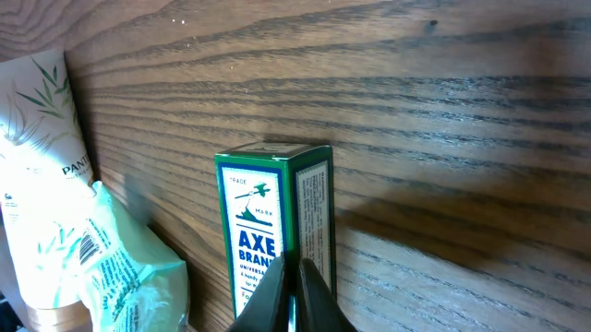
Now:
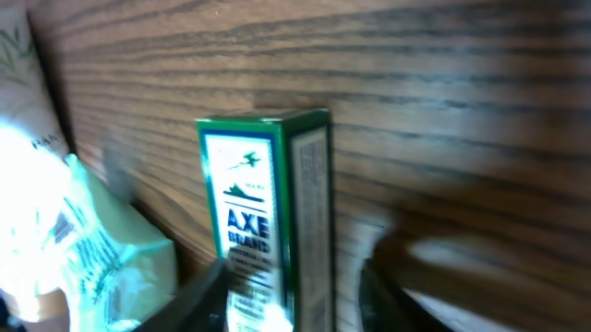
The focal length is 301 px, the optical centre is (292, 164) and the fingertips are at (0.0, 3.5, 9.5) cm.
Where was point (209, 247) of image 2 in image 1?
[218, 268]
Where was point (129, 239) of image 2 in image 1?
[147, 259]
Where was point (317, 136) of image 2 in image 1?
[319, 169]
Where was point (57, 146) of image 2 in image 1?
[83, 171]
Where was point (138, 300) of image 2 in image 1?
[155, 316]
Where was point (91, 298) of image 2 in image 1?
[113, 314]
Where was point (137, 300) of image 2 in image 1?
[154, 316]
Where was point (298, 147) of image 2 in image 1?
[302, 179]
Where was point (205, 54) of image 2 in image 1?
[221, 100]
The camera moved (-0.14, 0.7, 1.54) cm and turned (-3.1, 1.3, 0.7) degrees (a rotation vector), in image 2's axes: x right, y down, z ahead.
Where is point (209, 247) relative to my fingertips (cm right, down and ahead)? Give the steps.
Same point in image 1: (218, 268)
Lens distortion: small
Corrected for the turn = (218, 268) rotated by (3.1, -1.3, -0.7) degrees = (213, 252)
Parallax in y = 252 − 247 = 5 px, too small to triangulate
Depth by eye ≈ 14.5 cm
Right of the camera = (x − centre x) × depth ÷ focal length = (209 − 292) × 14.5 ÷ 301 = -4.0 cm
Down from the camera = (y − centre y) × depth ÷ focal length = (247 − 164) × 14.5 ÷ 301 = 4.0 cm
From the fingertips = (right, down, depth) − fingertips = (-4.0, 4.0, 14.5) − (0.0, 3.5, 9.5) = (-4.0, 0.5, 5.0) cm
Between the fingers? no
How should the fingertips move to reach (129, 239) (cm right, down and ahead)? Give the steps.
Same point in image 1: (147, 259)
Lens distortion: small
Corrected for the turn = (147, 259) rotated by (3.1, -1.3, -0.7) degrees = (142, 244)
Parallax in x = 142 − 129 = 13 px
Pixels from centre = 142 − 292 = -150 px
Depth = (focal length × move right − pixels from centre × move ahead) ÷ parallax = (301 × (-0.14) − (-150) × 1.54) ÷ 13 = (-42.14 − (-231)) ÷ 13 = 188.86 ÷ 13 = 14.5 cm
Right of the camera = (x − centre x) × depth ÷ focal length = (129 − 292) × 14.5 ÷ 301 = -7.9 cm
Down from the camera = (y − centre y) × depth ÷ focal length = (239 − 164) × 14.5 ÷ 301 = 3.6 cm
From the fingertips = (right, down, depth) − fingertips = (-7.9, 3.6, 14.5) − (0.0, 3.5, 9.5) = (-7.9, 0.1, 5.0) cm
Between the fingers? no
